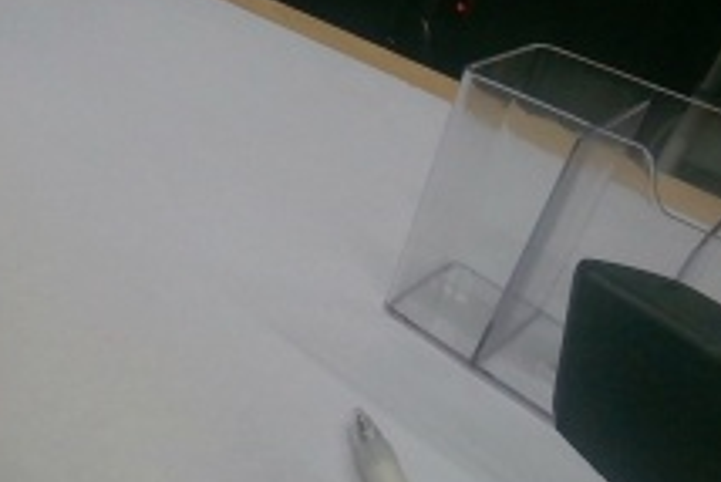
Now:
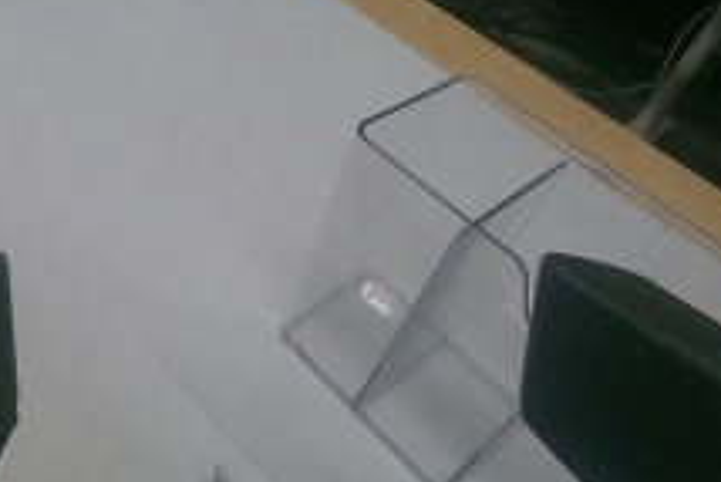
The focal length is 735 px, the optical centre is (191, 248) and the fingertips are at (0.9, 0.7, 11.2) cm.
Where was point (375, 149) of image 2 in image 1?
[485, 85]
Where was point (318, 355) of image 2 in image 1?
[425, 323]
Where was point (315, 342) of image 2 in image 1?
[420, 313]
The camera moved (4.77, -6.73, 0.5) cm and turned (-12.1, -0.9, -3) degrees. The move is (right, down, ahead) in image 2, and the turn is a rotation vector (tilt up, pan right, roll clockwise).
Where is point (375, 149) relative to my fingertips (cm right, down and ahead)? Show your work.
Same point in image 1: (485, 85)
Lens distortion: small
With the camera's turn undone = (485, 85) rotated by (12.1, 0.9, 3) degrees = (533, -72)
Shift in y = -72 - 149 = -221 px
Pixels from centre = -72 - 248 = -320 px
Depth = (focal length * move down - pixels from centre * move ahead) / shift = (735 * (-6.73) - (-320) * 0.5) / (-221) = (-4946.55 - (-160)) / (-221) = -4786.55 / (-221) = 21.7 cm
Right of the camera = (x - centre x) * depth / focal length = (375 - 191) * 21.7 / 735 = 5.4 cm
Down from the camera = (y - centre y) * depth / focal length = (149 - 248) * 21.7 / 735 = -2.9 cm
From the fingertips = (right, down, depth) - fingertips = (5.4, -2.9, 21.7) - (0.9, 0.7, 11.2) = (4.5, -3.6, 10.5) cm
Would the fingertips close on that exact spot? no
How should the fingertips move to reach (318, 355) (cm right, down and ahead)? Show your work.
Same point in image 1: (425, 323)
Lens distortion: small
With the camera's turn undone = (425, 323) rotated by (12.1, 0.9, 3) degrees = (437, 180)
Shift in y = 180 - 355 = -175 px
Pixels from centre = 180 - 248 = -68 px
Depth = (focal length * move down - pixels from centre * move ahead) / shift = (735 * (-6.73) - (-68) * 0.5) / (-175) = (-4946.55 - (-34)) / (-175) = -4912.55 / (-175) = 28.1 cm
Right of the camera = (x - centre x) * depth / focal length = (318 - 191) * 28.1 / 735 = 4.9 cm
Down from the camera = (y - centre y) * depth / focal length = (355 - 248) * 28.1 / 735 = 4.1 cm
From the fingertips = (right, down, depth) - fingertips = (4.9, 4.1, 28.1) - (0.9, 0.7, 11.2) = (4.0, 3.4, 16.9) cm
Would the fingertips close on that exact spot? no
